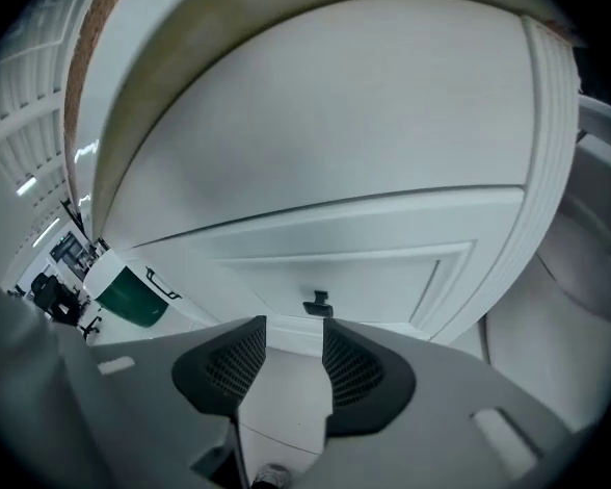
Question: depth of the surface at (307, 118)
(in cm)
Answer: About 6.3 centimetres.

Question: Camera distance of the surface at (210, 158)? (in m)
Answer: That's 0.085 metres.

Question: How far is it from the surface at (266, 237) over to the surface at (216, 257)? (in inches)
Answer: roughly 3.3 inches

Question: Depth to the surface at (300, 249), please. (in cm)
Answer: 12.6 centimetres, roughly.

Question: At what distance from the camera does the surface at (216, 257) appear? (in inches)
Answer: Around 6.5 inches.

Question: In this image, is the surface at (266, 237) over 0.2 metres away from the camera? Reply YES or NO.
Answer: NO

